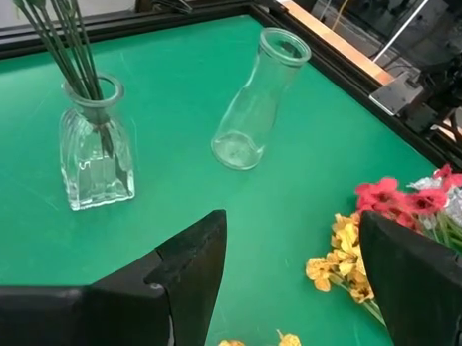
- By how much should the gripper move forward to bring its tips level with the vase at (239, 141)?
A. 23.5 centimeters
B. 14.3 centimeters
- A
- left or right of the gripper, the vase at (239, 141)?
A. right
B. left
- B
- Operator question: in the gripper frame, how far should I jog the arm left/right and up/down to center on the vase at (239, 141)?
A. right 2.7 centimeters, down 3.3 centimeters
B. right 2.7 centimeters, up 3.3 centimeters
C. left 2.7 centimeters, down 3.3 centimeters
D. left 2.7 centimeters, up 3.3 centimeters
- C
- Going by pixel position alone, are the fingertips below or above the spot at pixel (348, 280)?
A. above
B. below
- A
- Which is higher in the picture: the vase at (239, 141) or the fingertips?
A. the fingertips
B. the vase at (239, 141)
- B
